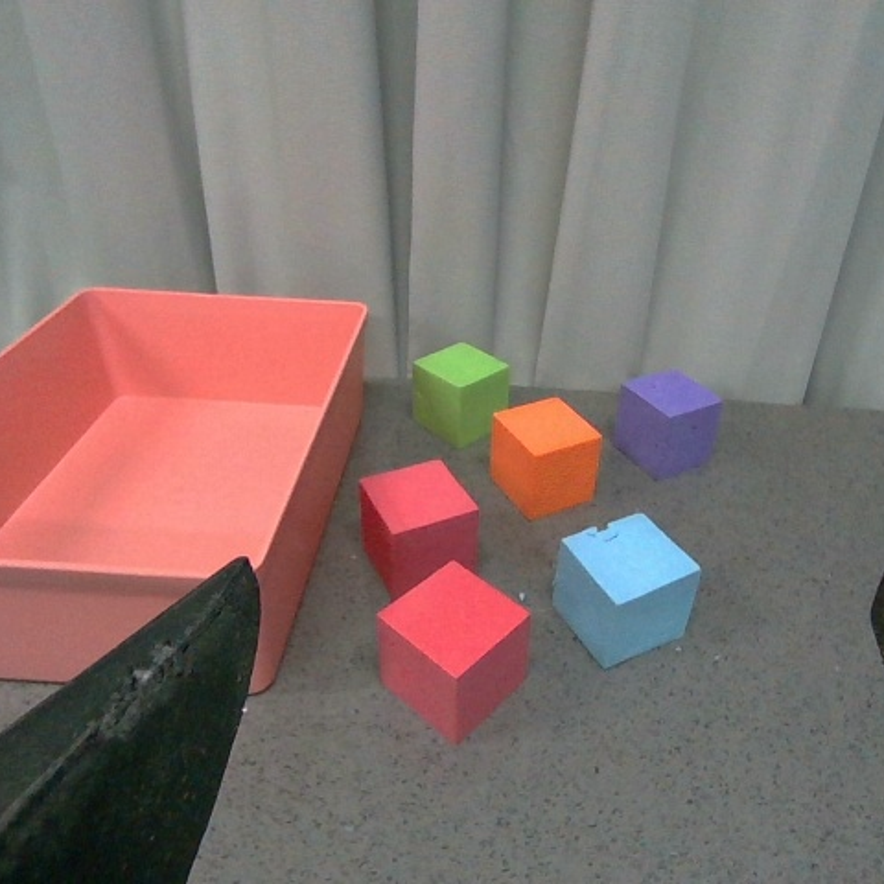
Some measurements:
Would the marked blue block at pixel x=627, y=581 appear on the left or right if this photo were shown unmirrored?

right

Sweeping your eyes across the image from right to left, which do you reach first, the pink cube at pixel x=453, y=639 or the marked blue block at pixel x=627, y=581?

the marked blue block

